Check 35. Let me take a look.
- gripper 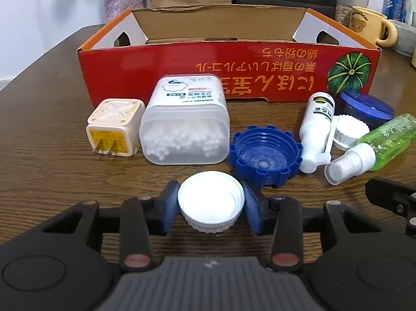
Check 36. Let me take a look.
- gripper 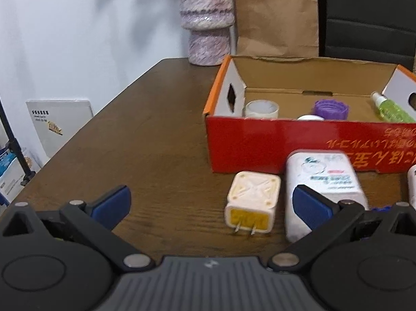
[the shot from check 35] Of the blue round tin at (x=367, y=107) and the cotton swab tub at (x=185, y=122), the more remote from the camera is the blue round tin.
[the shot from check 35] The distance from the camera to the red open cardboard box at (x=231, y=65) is 241 millimeters.
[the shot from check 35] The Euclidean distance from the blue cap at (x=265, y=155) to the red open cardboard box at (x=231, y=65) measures 98 millimeters.
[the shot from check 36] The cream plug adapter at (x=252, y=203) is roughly 40 millimeters across.
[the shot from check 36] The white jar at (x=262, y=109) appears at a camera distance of 358 millimeters.
